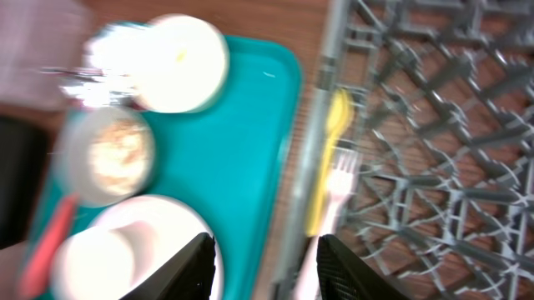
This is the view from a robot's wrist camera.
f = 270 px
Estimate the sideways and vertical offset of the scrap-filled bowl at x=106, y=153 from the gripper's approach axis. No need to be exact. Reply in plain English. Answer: To line the gripper up with the scrap-filled bowl at x=106, y=153 in its own frame, it should move 21 cm to the left and 8 cm down.
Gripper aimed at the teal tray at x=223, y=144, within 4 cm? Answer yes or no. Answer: no
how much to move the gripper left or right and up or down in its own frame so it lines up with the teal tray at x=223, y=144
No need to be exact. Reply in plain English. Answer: To center the teal tray at x=223, y=144 on the tool axis, the gripper moves 5 cm to the left and 7 cm down.
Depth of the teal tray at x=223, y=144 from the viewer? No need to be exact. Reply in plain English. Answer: The camera sees the teal tray at x=223, y=144 at a depth of 34 cm.
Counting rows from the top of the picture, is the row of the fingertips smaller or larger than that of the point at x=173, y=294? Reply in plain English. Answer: The row number is smaller for the fingertips.
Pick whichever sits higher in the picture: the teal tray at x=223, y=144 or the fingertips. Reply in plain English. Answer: In the picture, the teal tray at x=223, y=144 appears higher than the fingertips.
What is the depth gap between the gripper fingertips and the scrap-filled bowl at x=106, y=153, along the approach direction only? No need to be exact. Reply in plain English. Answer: The approach depth from the fingertips to the scrap-filled bowl at x=106, y=153 is about 25 cm.
